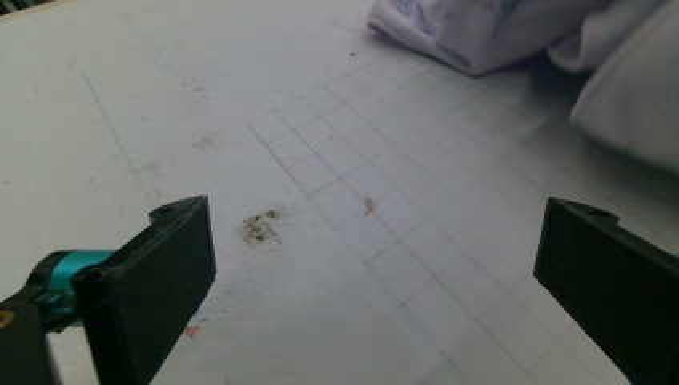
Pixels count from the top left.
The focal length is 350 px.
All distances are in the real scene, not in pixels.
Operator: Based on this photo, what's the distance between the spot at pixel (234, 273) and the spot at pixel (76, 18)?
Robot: 313 millimetres
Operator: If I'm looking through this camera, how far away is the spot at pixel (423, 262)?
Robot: 159 millimetres
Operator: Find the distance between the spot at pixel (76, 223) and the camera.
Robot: 179 millimetres
